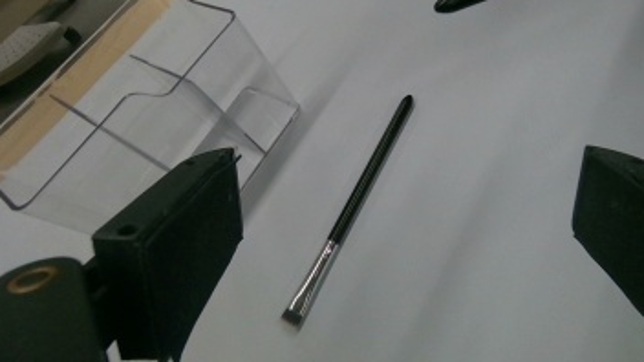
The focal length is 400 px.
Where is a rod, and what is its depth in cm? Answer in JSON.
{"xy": [293, 315], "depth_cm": 20.0}
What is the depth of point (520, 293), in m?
0.18
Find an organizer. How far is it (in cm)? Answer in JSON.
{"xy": [187, 95], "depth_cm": 19.6}
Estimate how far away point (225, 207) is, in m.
0.09
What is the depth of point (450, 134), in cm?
23.4
